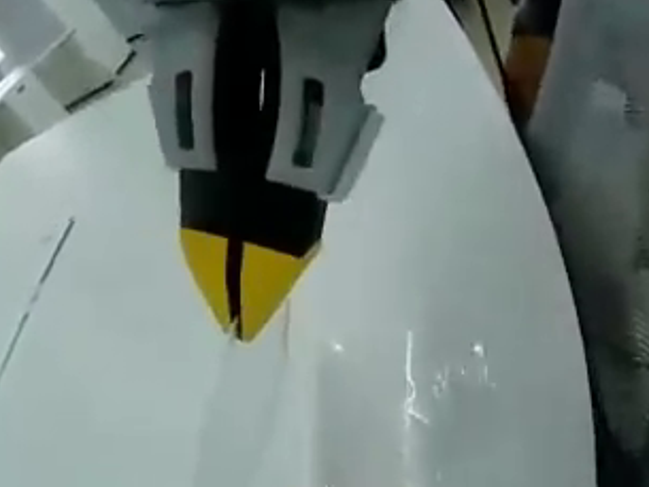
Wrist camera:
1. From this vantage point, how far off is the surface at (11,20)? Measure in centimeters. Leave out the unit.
306.9
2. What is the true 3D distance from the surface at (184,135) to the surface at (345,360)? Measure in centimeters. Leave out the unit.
20.4
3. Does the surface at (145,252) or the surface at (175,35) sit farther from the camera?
surface at (145,252)
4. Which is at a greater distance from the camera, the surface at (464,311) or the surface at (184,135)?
surface at (464,311)
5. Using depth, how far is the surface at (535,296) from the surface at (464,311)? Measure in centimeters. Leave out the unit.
5.2
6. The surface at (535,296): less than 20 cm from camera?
No.
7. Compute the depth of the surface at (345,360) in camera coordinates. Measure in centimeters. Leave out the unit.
30.4
